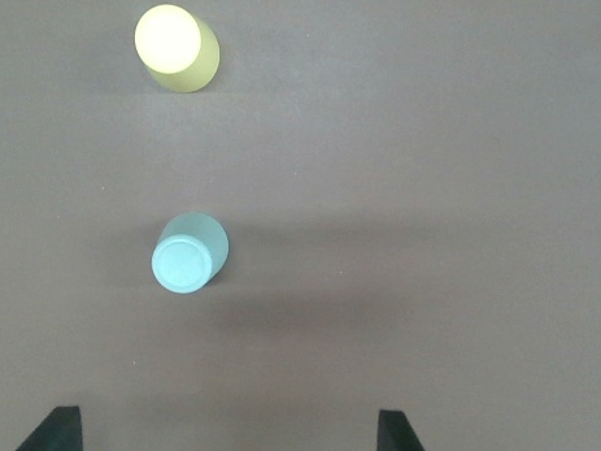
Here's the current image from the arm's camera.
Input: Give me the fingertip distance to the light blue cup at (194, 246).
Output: The gap is 12.1 in.
